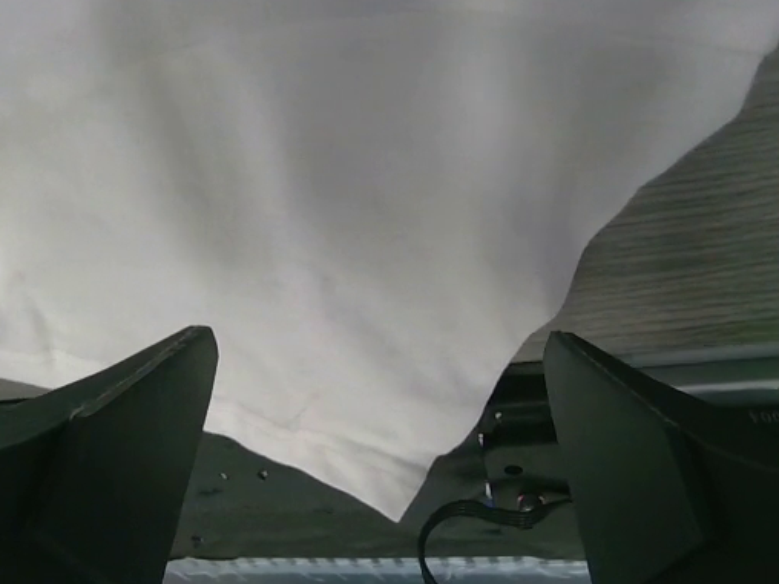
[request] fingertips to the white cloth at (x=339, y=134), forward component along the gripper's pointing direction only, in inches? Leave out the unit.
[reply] 1.3
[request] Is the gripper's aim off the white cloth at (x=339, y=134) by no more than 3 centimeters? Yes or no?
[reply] no
